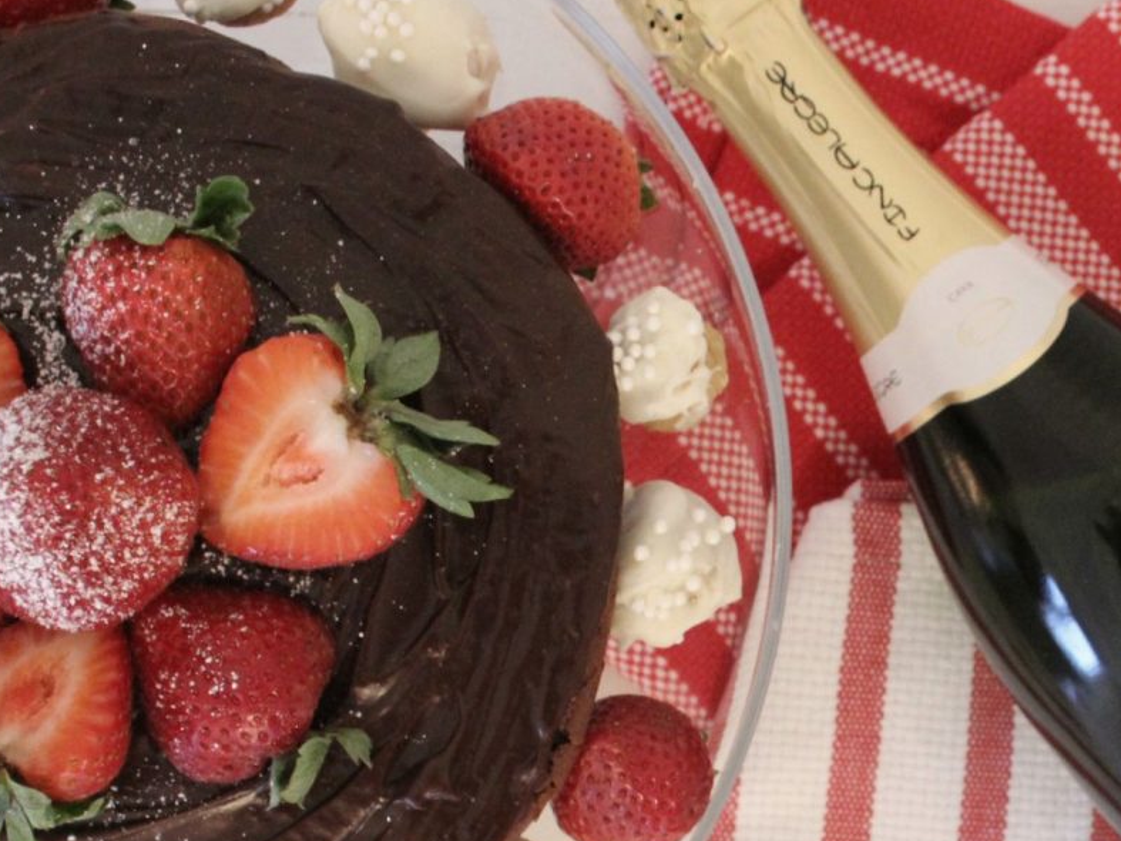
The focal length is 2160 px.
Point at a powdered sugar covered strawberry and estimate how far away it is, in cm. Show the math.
Position in the image: (160, 297)
Endpoints: (160, 416), (161, 211)
Size in the image = sqrt((161 - 160)^2 + (416 - 211)^2) = 205 px
Physical size ≈ 3.9 cm
Depth = focal length * physical size / size in the image = 2160 * 3.9 / 205 = 41.1 cm
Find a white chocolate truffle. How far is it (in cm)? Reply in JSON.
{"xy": [409, 39], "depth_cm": 47.7}
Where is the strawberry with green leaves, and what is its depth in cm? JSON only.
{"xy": [9, 747], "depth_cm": 41.2}
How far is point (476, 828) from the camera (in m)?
0.453
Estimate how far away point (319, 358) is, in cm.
41.1
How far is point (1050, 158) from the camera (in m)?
0.569
